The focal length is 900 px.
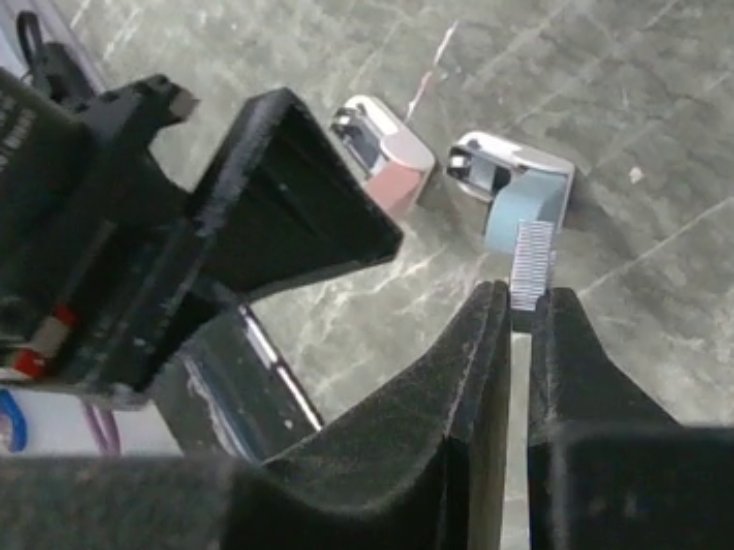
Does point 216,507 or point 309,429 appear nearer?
point 216,507

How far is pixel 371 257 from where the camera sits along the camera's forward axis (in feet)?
1.04

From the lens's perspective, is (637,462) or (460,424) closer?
(637,462)

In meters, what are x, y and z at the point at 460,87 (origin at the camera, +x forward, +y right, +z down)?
(0.393, 0.041, -0.083)

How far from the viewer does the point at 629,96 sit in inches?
12.76

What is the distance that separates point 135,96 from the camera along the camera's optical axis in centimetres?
28.4

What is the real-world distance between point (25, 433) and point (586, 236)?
1.942ft

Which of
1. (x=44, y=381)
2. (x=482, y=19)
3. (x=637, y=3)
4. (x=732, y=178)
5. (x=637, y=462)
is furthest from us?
(x=482, y=19)

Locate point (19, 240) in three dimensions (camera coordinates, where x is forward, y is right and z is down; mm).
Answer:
(268, -92, -10)

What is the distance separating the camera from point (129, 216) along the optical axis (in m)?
0.28

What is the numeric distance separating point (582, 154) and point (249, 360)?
0.27 metres

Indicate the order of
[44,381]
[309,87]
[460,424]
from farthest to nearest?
1. [309,87]
2. [44,381]
3. [460,424]

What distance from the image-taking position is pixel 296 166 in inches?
11.47

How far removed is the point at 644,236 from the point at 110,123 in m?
0.18

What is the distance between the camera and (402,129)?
0.42 m

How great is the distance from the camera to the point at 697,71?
0.30 metres

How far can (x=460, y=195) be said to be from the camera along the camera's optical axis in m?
0.40

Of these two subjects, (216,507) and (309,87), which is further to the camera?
(309,87)

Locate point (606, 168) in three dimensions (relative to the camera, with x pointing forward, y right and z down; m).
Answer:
(0.336, 0.092, -0.041)

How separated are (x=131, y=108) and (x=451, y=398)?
0.21 metres

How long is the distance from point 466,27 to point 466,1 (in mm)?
12

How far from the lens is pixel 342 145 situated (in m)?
0.46

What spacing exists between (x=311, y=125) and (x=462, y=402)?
0.676 feet
